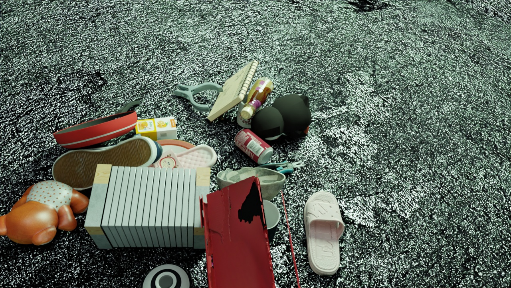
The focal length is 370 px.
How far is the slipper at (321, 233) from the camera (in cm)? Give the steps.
Edges: (320, 191), (330, 275)
Physical size across the view: about 21.4 cm
Size in pixels = sqrt((330 - 320)^2 + (275 - 191)^2) = 85 px
Depth = focal length * physical size / size in pixels = 370 * 21.4 / 85 = 93.2 cm
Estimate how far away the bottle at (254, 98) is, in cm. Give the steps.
Edges: (269, 78), (242, 118)
Physical size across the view: about 14.4 cm
Size in pixels = sqrt((269 - 242)^2 + (118 - 78)^2) = 48 px
Depth = focal length * physical size / size in pixels = 370 * 14.4 / 48 = 111.0 cm
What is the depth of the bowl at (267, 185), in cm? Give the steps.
Edges: (217, 173), (281, 189)
Physical size across the view: about 17.2 cm
Size in pixels = sqrt((281 - 217)^2 + (189 - 173)^2) = 66 px
Depth = focal length * physical size / size in pixels = 370 * 17.2 / 66 = 96.4 cm
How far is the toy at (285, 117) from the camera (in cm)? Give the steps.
Edges: (252, 118), (311, 118)
Physical size across the view: about 18.5 cm
Size in pixels = 311 - 252 = 59 px
Depth = focal length * physical size / size in pixels = 370 * 18.5 / 59 = 116.0 cm
